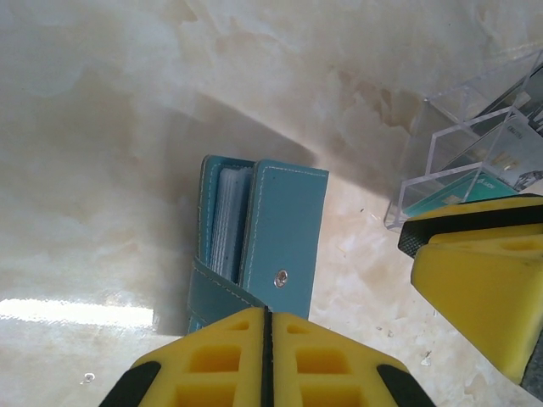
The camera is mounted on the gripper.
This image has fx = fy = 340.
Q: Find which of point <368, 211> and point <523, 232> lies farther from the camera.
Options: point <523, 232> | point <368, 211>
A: point <368, 211>
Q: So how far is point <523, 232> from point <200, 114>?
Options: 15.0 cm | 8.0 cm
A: 15.0 cm
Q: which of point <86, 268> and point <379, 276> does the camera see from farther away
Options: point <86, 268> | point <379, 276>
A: point <379, 276>
